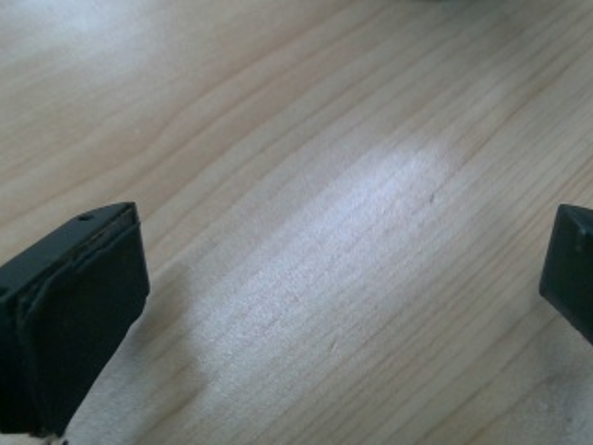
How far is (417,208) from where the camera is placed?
4.50 inches

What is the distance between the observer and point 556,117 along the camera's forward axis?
0.417 ft

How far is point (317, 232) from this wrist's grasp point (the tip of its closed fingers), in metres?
0.010

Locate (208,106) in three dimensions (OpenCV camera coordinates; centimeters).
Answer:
(-2.8, -3.7, 13.2)

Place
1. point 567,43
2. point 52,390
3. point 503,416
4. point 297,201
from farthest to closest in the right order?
point 567,43
point 297,201
point 503,416
point 52,390

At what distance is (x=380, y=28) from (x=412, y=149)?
54 mm

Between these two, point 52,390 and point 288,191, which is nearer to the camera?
point 52,390

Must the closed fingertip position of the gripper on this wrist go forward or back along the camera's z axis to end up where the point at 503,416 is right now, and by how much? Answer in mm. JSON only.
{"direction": "back", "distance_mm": 20}

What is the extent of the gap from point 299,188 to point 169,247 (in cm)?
4.0

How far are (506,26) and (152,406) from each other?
169mm

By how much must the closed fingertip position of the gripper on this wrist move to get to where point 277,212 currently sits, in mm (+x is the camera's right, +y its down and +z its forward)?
(-22, -5, 4)

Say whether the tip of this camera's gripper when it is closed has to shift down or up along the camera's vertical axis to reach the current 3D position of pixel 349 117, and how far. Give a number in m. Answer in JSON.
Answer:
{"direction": "up", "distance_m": 0.036}

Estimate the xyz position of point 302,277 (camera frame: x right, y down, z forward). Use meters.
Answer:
(0.002, 0.014, 0.107)

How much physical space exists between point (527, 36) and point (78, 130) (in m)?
0.159

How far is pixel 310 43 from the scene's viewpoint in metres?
0.143

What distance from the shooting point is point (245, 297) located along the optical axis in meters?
0.105

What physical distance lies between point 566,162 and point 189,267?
0.117 m

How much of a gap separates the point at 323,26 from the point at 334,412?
128mm

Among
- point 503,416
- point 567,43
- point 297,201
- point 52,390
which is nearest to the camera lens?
point 52,390

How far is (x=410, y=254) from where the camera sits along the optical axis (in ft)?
0.356

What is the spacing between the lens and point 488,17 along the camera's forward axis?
0.148 m

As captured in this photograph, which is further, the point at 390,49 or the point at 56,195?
the point at 390,49

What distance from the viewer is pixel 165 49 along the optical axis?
14.3 cm

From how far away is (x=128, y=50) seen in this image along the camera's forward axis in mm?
143

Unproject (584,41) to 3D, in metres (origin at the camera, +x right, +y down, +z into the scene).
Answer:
(0.106, -0.067, 0.141)

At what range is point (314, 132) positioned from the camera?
0.126 metres

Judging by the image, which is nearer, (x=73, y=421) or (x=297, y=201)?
(x=73, y=421)
